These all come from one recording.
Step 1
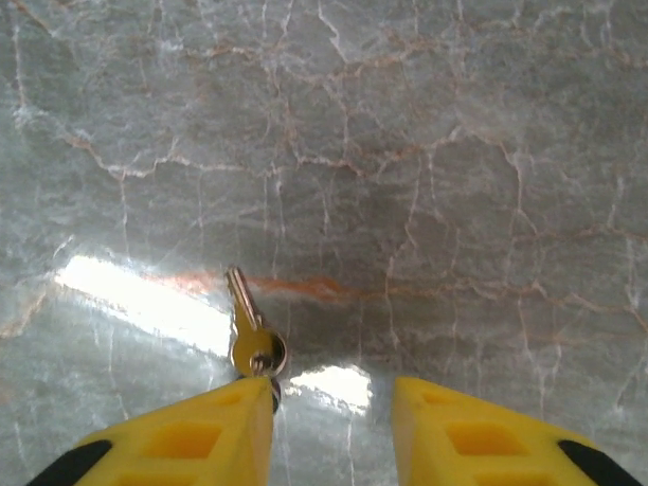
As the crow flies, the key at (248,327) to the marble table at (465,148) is 7.0 cm.
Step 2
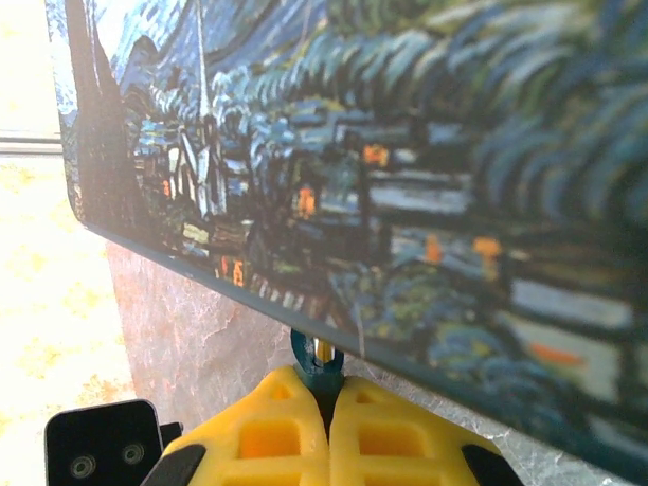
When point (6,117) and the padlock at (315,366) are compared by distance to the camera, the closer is the padlock at (315,366).
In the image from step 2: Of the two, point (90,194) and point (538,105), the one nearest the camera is point (538,105).
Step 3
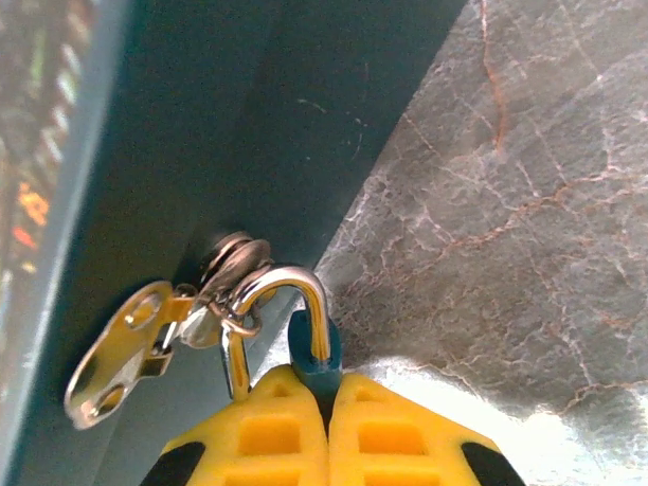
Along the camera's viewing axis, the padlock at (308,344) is 8.9 cm out.
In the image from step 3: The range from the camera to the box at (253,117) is 5.3 cm.
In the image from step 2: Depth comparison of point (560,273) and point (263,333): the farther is point (263,333).
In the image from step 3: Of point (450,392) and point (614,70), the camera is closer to point (614,70).
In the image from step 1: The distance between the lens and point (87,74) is 9.7 cm.
